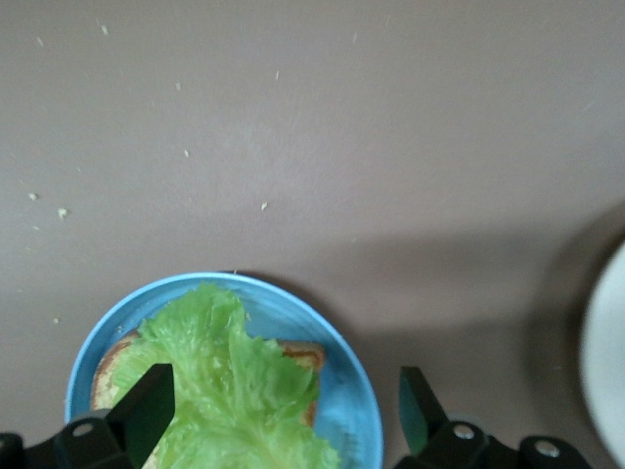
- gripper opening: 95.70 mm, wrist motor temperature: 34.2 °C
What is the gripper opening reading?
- The gripper opening reads 95.70 mm.
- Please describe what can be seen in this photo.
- A blue plate holding bread topped with a green lettuce leaf sits on a plain greyish-brown surface, with a few small crumbs scattered nearby. Two black gripper fingers reach in from the bottom edge, and part of a white round object shows at the right edge.
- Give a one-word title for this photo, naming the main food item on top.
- Lettuce
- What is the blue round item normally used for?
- Holding or serving food
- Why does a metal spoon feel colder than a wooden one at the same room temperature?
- Metal conducts heat away from your hand faster than wood does.
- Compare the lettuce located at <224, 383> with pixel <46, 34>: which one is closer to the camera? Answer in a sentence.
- Pretty sure it's the lettuce located at <224, 383>.
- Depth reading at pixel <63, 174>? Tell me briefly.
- About 26.3 centimeters from the camera.
